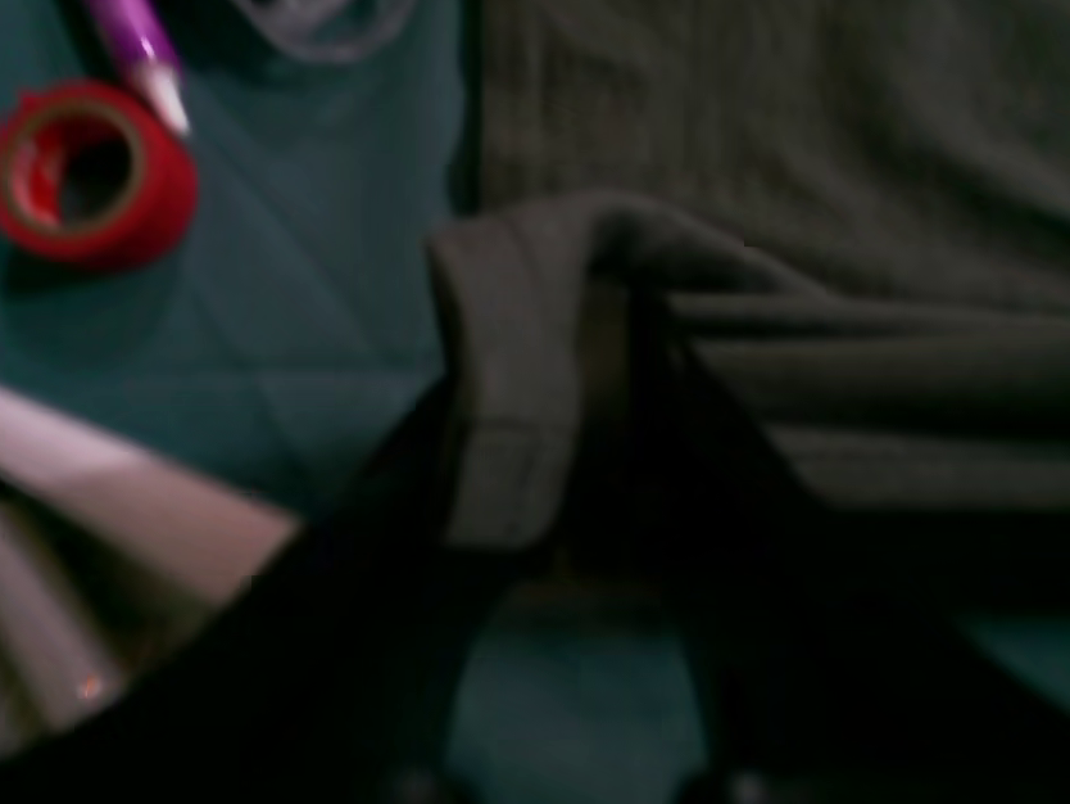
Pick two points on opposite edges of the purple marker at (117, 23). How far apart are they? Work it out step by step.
Real size ≈ 1.7 cm
Edges: (97, 35), (152, 4)
Apparent size = √((152 − 97)² + (35 − 4)²) = 63 px
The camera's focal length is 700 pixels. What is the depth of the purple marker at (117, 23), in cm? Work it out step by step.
Depth = focal length × real size / apparent size = 700 × 1.7 / 63 = 18.9 cm
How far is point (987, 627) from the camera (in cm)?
16.6
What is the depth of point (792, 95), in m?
0.19
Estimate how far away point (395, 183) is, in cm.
19.2
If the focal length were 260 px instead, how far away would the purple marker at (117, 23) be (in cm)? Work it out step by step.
Depth = focal length × real size / apparent size = 260 × 1.7 / 63 = 7.0 cm
